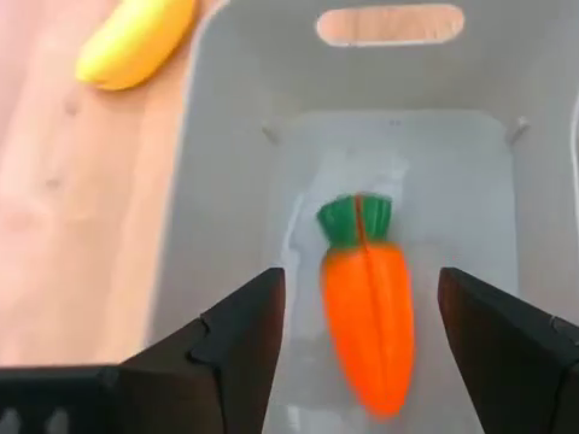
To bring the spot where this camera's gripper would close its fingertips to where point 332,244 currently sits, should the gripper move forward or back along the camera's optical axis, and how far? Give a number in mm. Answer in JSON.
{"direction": "forward", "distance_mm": 53}

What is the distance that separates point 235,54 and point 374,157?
0.266ft

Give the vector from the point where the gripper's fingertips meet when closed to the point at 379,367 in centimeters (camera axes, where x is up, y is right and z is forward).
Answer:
(-3.4, 1.0, 2.8)

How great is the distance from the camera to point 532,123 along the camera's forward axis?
158 mm

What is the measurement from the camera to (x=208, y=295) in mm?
149

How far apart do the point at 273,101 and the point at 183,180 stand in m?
0.076

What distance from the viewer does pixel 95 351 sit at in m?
0.211

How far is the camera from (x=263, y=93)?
18.1cm

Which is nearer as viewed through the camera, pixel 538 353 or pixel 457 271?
pixel 538 353

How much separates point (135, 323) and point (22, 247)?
89mm

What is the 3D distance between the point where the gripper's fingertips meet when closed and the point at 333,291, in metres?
0.043

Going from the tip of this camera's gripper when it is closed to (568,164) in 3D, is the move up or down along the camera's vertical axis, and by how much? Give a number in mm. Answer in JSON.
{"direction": "up", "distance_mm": 39}

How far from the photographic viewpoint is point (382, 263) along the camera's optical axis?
5.78 inches

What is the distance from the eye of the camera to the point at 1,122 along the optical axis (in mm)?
266

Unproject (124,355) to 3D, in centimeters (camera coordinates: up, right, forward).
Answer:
(-7.0, -8.3, 20.6)

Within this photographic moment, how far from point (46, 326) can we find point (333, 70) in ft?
0.660

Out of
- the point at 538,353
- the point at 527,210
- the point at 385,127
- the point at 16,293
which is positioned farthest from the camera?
the point at 16,293

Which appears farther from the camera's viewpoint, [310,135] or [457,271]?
[310,135]

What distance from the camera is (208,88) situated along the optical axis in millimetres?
145

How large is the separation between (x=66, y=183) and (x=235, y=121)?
5.26 inches

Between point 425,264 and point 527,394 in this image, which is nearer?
point 527,394

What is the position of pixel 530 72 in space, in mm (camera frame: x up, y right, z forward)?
(58, 96, 147)

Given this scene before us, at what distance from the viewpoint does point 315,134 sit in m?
0.205

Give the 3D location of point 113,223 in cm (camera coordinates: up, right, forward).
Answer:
(-0.4, -9.7, 22.7)

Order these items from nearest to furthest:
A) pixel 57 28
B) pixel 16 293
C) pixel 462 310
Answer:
pixel 462 310 → pixel 16 293 → pixel 57 28

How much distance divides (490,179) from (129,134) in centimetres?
20.0

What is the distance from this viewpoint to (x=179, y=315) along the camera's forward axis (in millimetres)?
132
